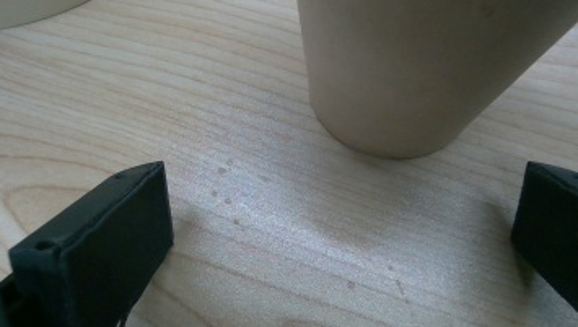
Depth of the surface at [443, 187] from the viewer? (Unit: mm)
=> I'd estimate 103 millimetres.
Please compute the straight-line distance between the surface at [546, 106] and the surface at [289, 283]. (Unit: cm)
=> It comes to 10.1 centimetres.
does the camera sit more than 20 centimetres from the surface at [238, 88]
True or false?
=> False.
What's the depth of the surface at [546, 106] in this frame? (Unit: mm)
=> Looks like 111 millimetres.
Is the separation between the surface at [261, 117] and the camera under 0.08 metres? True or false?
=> False.
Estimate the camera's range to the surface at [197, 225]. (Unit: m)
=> About 0.103 metres from the camera.
